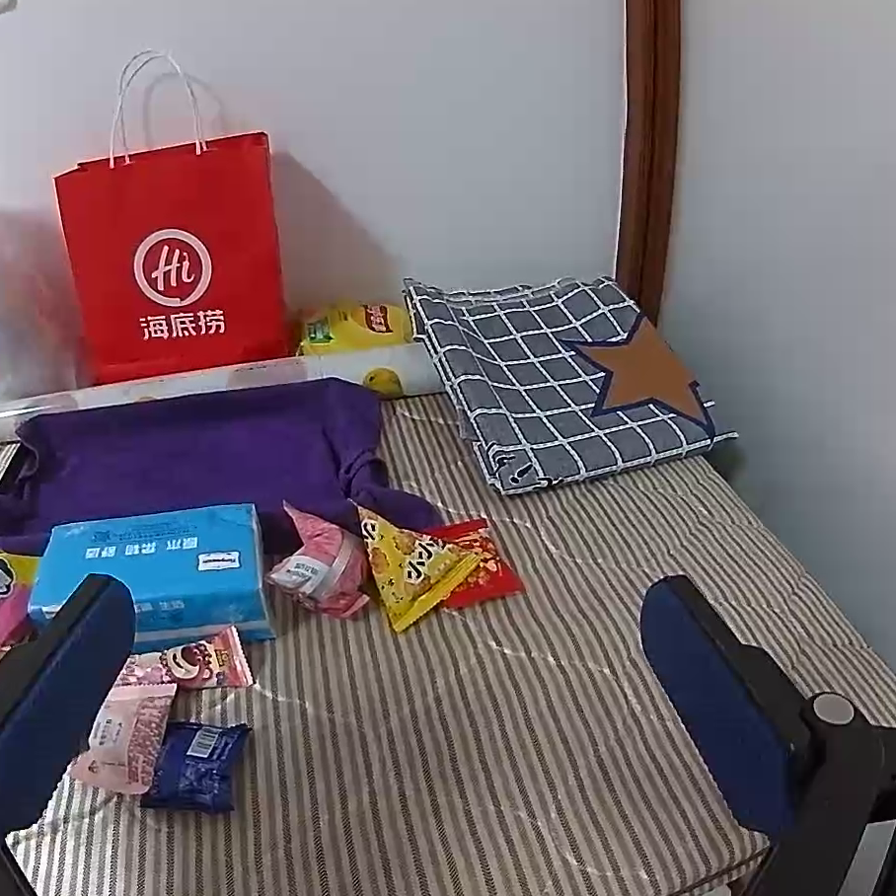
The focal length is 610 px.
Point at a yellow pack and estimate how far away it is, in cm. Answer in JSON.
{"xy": [418, 568], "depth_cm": 39.0}
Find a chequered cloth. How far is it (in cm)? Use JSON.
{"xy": [523, 391], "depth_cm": 58.5}
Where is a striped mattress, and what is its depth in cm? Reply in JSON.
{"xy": [485, 787], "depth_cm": 28.0}
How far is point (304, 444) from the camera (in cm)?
56.6
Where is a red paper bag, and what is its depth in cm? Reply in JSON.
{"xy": [172, 235], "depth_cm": 57.6}
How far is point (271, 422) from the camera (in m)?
0.599
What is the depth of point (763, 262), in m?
0.544
